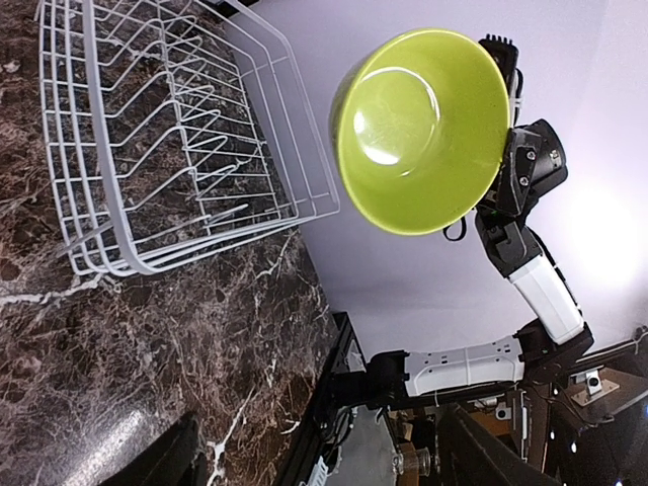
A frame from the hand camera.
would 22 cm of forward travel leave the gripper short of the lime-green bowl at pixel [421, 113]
no

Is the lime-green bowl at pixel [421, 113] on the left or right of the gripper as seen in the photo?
right

